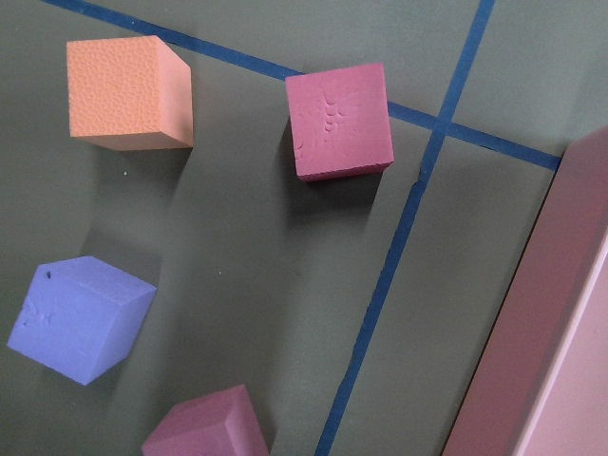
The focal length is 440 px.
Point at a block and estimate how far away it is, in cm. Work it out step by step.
Pixel: (85, 308)
Edges: (54, 370), (105, 263)
Size in pixels = √((105 - 54)² + (370 - 263)²) = 119 px
Real size ≈ 8.0 cm
Depth = focal length · real size / size in pixels = 440 · 8.0 / 119 = 29.6 cm
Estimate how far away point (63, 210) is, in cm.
34.3
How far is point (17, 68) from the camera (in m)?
0.342
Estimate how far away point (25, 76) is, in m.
0.341
